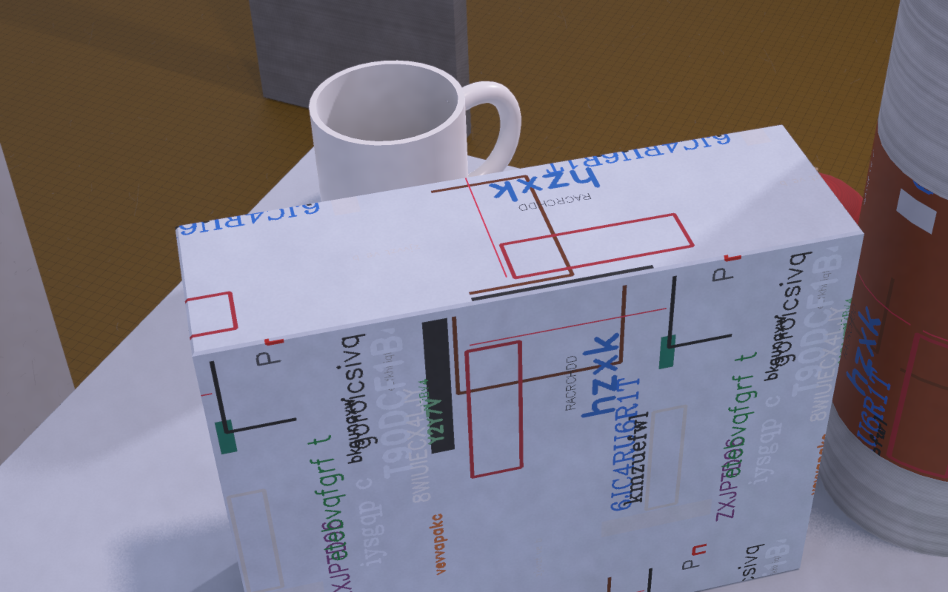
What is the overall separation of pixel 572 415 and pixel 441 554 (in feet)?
0.225

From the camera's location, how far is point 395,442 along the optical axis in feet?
1.365

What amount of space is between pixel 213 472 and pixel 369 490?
0.147 metres

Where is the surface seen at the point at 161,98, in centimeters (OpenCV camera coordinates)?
(-50.0, -31.7, 222.4)

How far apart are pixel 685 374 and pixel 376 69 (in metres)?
0.263

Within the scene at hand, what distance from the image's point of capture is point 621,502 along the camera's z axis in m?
0.460

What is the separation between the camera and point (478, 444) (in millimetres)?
425

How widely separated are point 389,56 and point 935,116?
5.513 feet

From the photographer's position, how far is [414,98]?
64.0 cm

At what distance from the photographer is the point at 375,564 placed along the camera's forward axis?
1.475 feet

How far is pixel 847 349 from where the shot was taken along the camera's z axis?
1.625 ft

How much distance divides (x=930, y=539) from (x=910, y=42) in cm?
19.3

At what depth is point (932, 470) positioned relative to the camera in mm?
485

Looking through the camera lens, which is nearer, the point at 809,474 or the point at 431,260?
the point at 431,260

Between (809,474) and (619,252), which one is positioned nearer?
(619,252)

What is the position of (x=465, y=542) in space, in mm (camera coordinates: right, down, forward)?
(-3, 81, 454)

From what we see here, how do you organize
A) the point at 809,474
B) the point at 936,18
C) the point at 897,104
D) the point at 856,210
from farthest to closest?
the point at 856,210
the point at 809,474
the point at 897,104
the point at 936,18

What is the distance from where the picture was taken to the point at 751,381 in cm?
43.7

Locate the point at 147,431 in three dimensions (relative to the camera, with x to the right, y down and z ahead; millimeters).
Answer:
(-134, 56, 573)

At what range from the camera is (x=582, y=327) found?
404 mm

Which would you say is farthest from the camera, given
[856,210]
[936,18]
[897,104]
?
[856,210]

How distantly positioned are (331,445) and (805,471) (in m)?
0.168

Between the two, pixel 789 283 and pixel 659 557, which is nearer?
pixel 789 283
